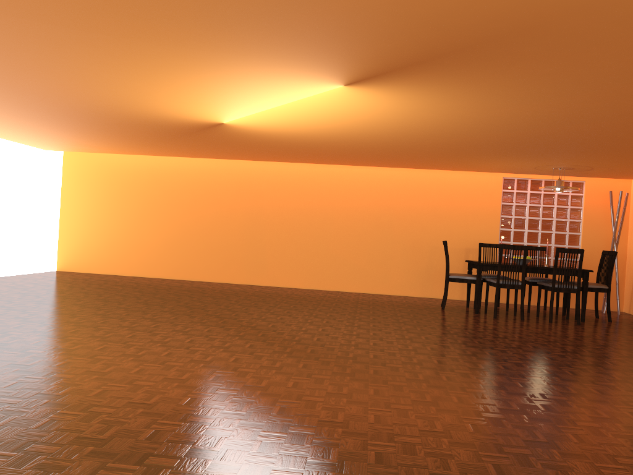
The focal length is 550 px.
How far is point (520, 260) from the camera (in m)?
6.359
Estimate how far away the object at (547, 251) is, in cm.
636.9
